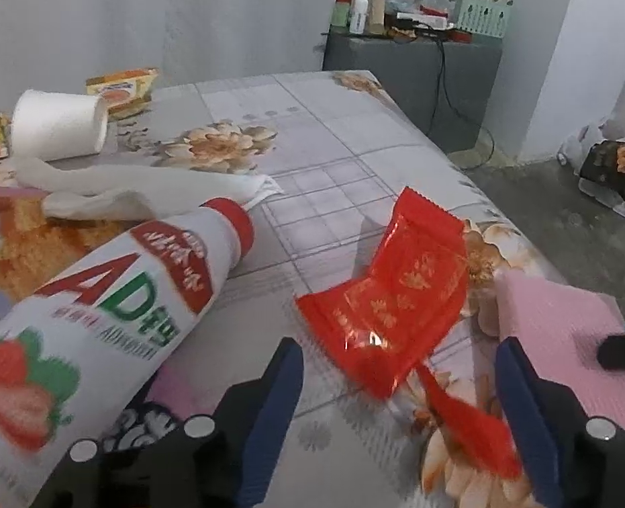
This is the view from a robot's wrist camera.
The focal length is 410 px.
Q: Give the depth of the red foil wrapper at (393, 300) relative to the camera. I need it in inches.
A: roughly 8.4 in
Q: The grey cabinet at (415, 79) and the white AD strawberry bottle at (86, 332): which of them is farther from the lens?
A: the grey cabinet
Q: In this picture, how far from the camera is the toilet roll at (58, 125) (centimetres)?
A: roughly 31.2 cm
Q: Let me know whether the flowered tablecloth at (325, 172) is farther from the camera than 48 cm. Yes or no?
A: no
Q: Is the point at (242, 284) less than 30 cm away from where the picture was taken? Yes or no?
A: yes
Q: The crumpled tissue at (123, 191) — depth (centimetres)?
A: roughly 22.7 cm
